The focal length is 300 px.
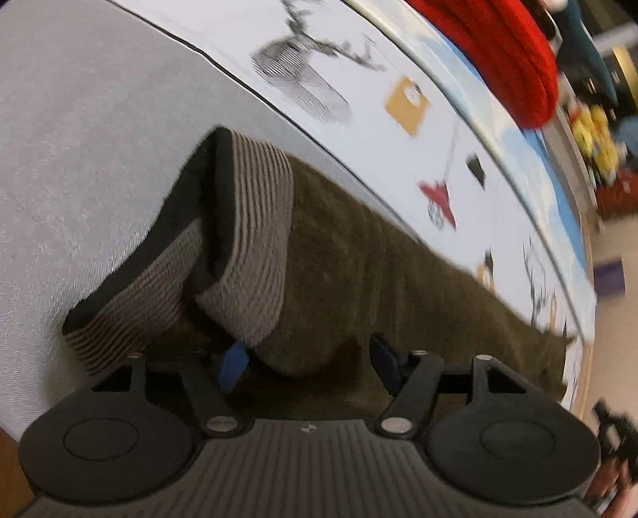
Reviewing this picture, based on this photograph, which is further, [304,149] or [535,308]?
[535,308]

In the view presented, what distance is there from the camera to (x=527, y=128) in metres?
0.613

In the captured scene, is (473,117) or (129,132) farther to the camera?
(473,117)

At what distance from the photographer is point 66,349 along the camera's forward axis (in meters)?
0.133

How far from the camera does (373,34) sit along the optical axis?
35.8cm

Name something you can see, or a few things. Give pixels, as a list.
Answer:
- ribbed waistband (255, 239)
- pants (379, 271)

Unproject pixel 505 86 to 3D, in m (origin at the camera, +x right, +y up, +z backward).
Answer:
(0.505, 0.476, -0.549)

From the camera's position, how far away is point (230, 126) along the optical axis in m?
0.217

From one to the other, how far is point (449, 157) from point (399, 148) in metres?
0.118

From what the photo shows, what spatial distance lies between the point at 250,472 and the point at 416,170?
35.3cm

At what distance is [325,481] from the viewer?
1.76 inches

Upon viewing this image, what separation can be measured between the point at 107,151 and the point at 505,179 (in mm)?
652

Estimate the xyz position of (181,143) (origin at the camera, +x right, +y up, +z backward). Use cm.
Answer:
(-9.8, 9.3, -19.4)

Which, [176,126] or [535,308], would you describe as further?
[535,308]

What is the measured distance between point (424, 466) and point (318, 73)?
0.344 meters

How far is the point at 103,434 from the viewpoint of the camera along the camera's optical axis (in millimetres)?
47

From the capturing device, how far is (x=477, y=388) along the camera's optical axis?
0.233 feet

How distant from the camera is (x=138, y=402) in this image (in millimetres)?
62
